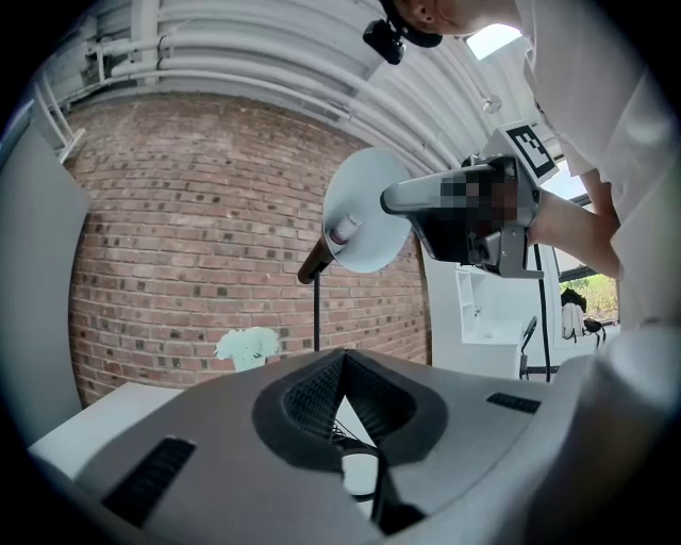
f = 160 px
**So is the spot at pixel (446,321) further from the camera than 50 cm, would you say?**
yes

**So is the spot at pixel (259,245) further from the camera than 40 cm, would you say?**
yes

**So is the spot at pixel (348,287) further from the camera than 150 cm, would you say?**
no

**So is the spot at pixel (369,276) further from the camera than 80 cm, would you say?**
yes

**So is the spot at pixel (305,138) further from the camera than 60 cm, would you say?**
yes

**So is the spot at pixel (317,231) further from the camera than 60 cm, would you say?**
yes

